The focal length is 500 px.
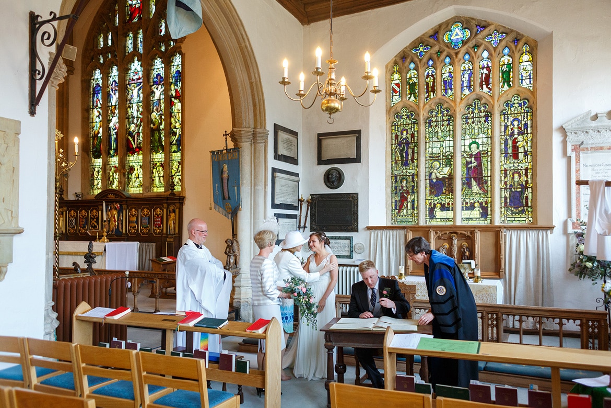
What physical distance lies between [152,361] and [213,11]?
654cm

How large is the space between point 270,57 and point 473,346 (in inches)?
270

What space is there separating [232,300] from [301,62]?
473 centimetres

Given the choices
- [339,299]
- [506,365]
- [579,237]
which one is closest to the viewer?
[506,365]

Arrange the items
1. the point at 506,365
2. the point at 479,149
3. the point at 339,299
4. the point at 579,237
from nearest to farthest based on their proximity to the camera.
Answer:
the point at 506,365 < the point at 339,299 < the point at 579,237 < the point at 479,149

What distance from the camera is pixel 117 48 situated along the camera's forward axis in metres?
12.6

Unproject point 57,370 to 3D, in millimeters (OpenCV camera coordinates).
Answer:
(-1649, 1103, 3328)

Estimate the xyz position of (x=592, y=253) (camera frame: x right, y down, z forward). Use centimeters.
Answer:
(381, 66, 662)

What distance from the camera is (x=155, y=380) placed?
273 cm

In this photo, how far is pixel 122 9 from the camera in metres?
12.7

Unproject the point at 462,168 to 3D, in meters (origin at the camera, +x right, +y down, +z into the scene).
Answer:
(2.85, -0.64, 9.05)

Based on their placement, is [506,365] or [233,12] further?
[233,12]

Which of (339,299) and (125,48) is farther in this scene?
(125,48)

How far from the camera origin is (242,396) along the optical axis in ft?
14.3

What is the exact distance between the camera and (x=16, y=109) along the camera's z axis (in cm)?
407

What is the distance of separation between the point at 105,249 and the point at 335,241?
475 cm

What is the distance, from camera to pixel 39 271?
421 cm

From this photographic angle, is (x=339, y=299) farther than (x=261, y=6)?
No

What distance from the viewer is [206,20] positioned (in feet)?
26.2

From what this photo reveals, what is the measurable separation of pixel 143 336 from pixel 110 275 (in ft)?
5.17

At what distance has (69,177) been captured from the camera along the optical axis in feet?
42.8

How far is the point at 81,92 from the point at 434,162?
9373mm

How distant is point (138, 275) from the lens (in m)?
8.45
